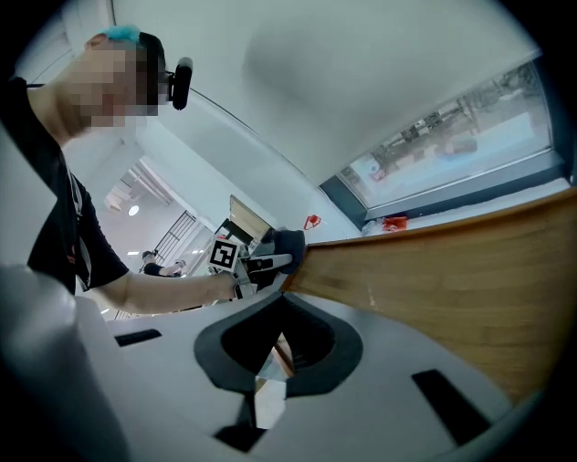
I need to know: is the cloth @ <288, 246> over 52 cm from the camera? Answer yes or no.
no
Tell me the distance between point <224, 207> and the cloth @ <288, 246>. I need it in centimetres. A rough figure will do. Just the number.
68
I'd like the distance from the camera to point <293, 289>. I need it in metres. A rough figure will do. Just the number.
0.38
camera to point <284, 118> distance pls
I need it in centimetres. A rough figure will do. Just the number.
37
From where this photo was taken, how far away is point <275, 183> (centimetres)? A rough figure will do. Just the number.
52
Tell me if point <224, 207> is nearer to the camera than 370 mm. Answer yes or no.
no
